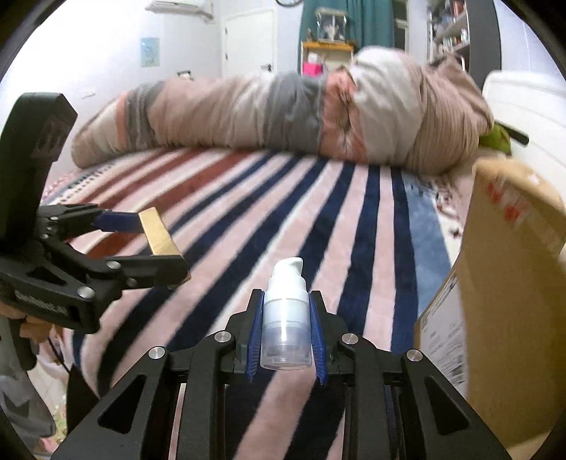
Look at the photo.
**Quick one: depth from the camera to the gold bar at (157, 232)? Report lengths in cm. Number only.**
15.1

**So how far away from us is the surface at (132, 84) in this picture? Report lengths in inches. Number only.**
57.2

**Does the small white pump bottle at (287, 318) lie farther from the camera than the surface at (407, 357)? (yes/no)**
Yes

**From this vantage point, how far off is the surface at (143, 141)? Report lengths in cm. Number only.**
62.5

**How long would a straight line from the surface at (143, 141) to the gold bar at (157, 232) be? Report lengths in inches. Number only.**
28.9

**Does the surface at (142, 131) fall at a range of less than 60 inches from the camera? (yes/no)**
Yes

